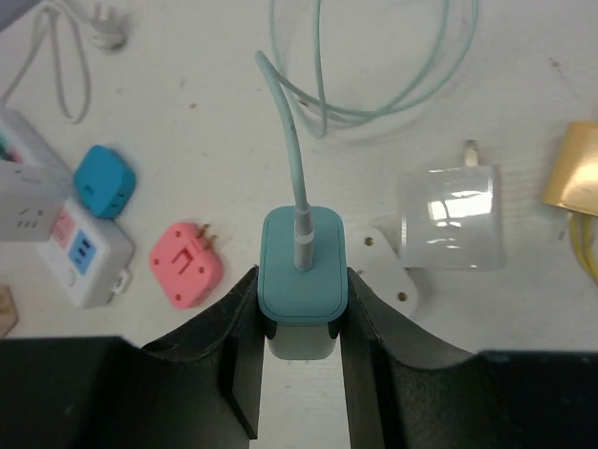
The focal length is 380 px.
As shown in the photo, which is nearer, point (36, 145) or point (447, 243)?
point (447, 243)

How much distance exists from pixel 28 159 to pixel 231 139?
0.262 metres

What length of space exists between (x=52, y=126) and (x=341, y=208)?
385 mm

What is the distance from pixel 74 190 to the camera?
38.9 centimetres

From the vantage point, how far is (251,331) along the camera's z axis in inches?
3.86

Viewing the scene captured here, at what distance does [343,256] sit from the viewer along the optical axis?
12.2 cm

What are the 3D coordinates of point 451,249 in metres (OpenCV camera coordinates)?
(0.083, 0.014, 0.203)

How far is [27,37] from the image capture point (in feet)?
1.582

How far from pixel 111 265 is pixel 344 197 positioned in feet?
0.771

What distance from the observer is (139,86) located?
374 mm

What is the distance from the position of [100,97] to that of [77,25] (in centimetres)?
10.1

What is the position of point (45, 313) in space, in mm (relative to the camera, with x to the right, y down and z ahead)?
(-299, 106, 443)

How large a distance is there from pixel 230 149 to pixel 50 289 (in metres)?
0.300

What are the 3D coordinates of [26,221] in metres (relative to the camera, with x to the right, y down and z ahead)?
(-0.260, -0.003, 0.360)

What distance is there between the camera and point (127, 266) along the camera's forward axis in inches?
14.70

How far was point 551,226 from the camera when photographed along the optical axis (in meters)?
0.203

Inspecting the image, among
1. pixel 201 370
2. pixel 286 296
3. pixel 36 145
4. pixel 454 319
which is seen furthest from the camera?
pixel 36 145

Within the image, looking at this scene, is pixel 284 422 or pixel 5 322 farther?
pixel 5 322

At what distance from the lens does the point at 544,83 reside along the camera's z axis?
207 mm

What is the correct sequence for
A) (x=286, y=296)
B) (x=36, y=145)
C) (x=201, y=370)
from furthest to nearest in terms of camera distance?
(x=36, y=145) > (x=286, y=296) > (x=201, y=370)

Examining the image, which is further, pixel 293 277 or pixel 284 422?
pixel 284 422

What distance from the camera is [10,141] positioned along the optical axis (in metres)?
0.433

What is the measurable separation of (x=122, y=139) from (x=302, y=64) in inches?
8.25
